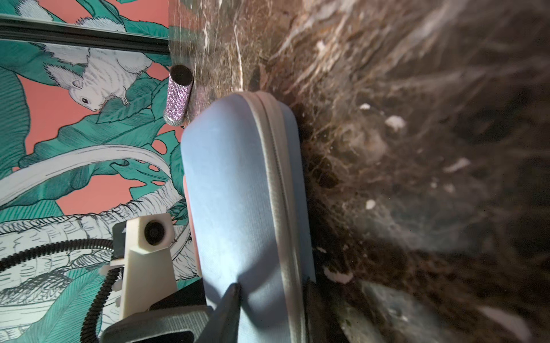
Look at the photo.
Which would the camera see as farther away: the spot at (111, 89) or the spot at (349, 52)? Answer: The spot at (111, 89)
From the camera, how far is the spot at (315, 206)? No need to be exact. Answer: 10cm
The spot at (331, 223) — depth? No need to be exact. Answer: 10cm
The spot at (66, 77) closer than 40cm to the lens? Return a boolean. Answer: False
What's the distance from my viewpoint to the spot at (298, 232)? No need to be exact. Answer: 8cm
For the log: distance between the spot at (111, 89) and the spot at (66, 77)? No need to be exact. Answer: 9cm
